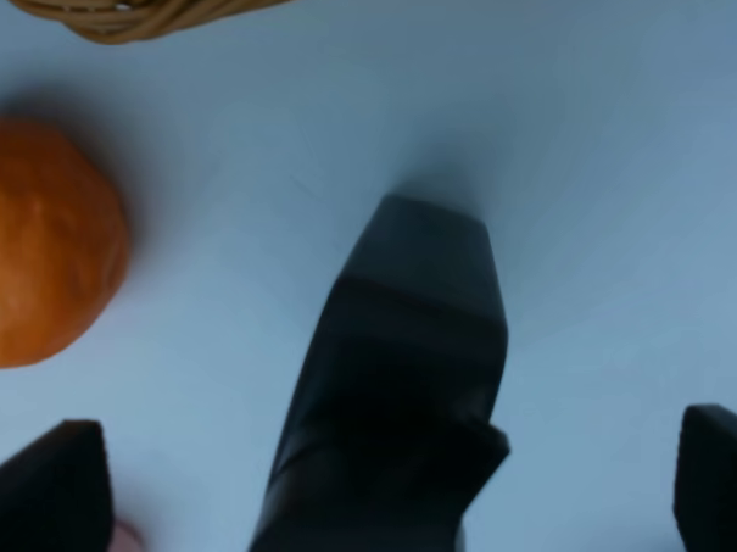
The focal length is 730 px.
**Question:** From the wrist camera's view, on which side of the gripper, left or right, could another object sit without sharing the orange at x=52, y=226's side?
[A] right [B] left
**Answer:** [A] right

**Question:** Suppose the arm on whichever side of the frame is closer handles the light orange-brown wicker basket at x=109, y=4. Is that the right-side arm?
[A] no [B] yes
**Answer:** [A] no

